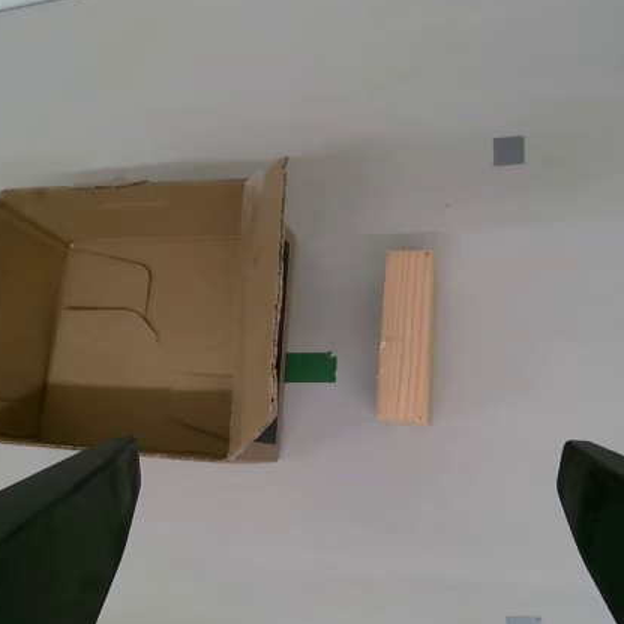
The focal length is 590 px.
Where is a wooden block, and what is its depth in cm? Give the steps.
Location: (404, 372)
Opposite edges: (402, 421), (410, 250)
Apparent span = √((410 − 402)² + (421 − 250)²) = 171 px
True span ≈ 12.4 cm
Depth = focal length × true span ÷ apparent span = 590 × 12.4 ÷ 171 = 42.8 cm
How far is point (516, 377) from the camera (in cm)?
44.9
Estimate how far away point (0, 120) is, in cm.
63.5
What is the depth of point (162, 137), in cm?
57.4
